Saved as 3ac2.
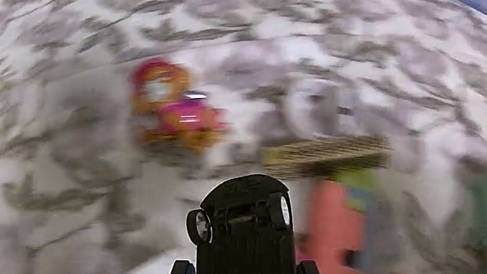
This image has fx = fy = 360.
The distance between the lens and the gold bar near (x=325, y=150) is 22.8 cm.
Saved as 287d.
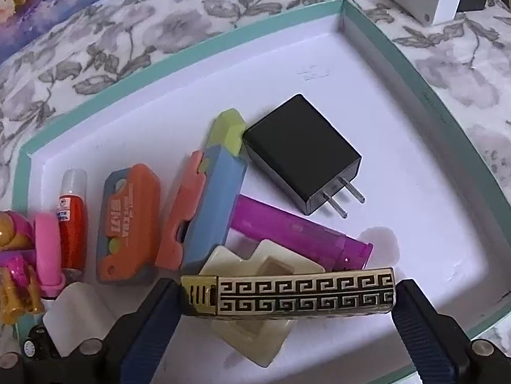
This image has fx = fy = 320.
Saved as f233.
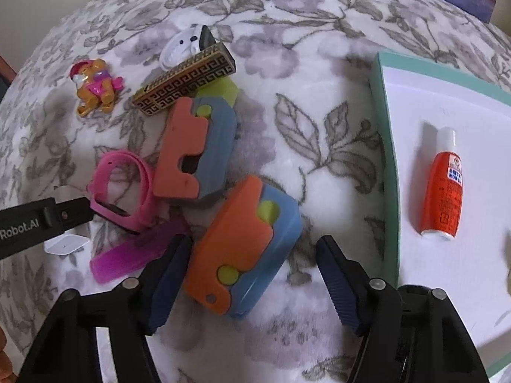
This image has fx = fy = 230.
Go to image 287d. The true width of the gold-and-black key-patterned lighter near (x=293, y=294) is 1.6 cm.
